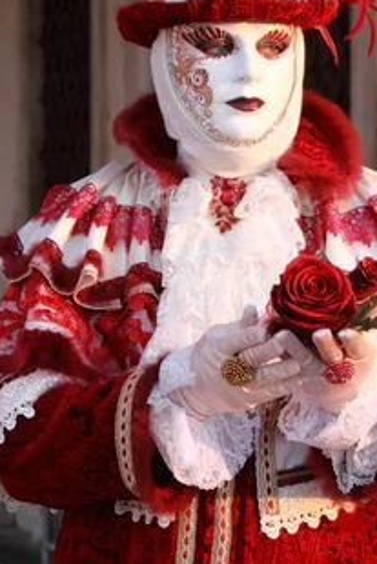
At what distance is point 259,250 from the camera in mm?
2962

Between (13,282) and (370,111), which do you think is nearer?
(13,282)

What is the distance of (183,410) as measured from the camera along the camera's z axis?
8.89 ft

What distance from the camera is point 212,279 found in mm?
2946

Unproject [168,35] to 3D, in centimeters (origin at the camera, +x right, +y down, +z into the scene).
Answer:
(-3, -34, 298)

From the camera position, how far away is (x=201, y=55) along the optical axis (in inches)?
116

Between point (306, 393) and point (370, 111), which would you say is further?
point (370, 111)

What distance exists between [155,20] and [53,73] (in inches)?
306

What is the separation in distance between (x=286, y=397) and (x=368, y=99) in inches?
146

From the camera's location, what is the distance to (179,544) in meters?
2.86

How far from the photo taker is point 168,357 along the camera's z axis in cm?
276

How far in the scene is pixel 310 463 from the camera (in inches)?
112

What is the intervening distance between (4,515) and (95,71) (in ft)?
8.62

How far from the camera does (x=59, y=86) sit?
418 inches

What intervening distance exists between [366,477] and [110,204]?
0.54m

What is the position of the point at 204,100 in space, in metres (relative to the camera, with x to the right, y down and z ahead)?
(0.02, -0.25, 2.92)

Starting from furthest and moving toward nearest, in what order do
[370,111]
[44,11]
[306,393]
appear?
[44,11]
[370,111]
[306,393]

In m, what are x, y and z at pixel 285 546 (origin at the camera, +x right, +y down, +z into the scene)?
(0.13, 0.35, 2.85)

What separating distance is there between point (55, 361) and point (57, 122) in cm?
780

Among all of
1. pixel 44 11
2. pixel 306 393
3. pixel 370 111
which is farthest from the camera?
pixel 44 11

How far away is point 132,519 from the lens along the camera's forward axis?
2906mm

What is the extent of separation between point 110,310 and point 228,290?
165 millimetres

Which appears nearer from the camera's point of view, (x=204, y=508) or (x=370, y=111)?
(x=204, y=508)
